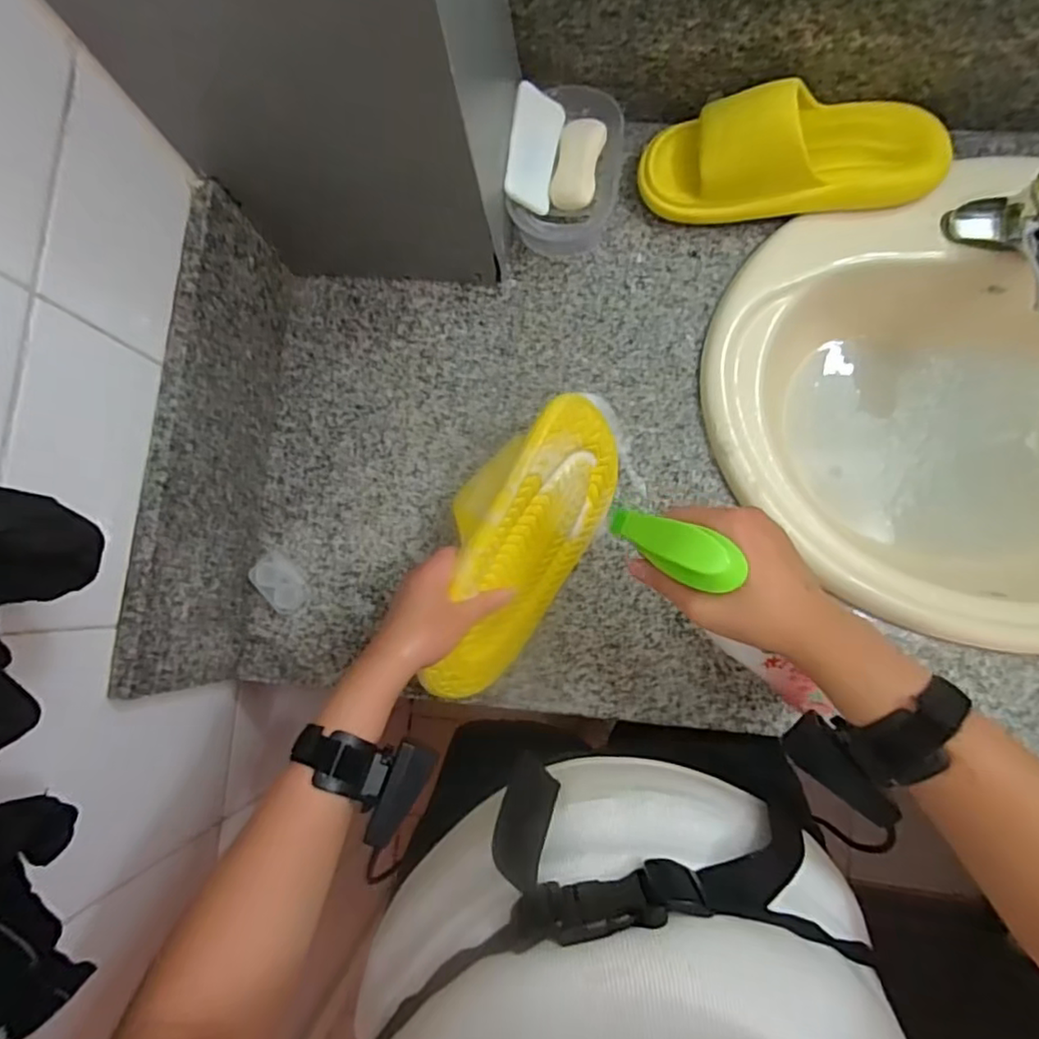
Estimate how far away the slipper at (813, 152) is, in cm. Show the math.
Edge pixels: (638, 164), (949, 132)
Real size parallel to the image plane ~ 28.2 cm
Apparent size = sqrt((949 - 638)**2 + (164 - 132)**2) = 313 px
Focal length ~ 620 px
Distance = focal length * real size / apparent size = 620 * 28.2 / 313 = 55.9 cm
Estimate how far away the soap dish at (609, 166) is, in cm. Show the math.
Edge pixels: (599, 89), (544, 256)
Real size parallel to the image plane ~ 17.1 cm
Apparent size = sqrt((599 - 544)**2 + (256 - 89)**2) = 176 px
Distance = focal length * real size / apparent size = 620 * 17.1 / 176 = 60.2 cm
